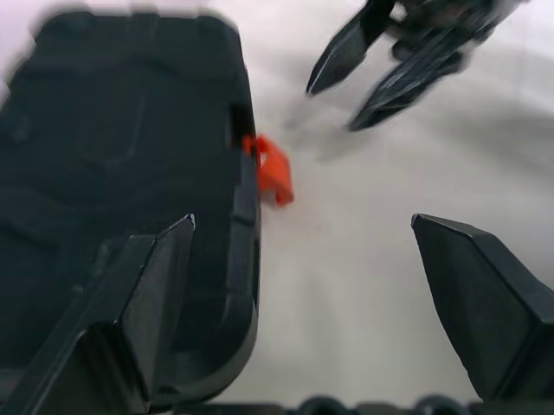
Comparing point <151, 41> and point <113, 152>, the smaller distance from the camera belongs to point <113, 152>.
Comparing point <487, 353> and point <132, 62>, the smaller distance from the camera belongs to point <487, 353>.
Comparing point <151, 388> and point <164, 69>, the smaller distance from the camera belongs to point <151, 388>.
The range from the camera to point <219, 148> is 16.4 cm.
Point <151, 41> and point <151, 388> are 21.7 cm apart.
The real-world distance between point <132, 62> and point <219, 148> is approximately 9.2 cm.
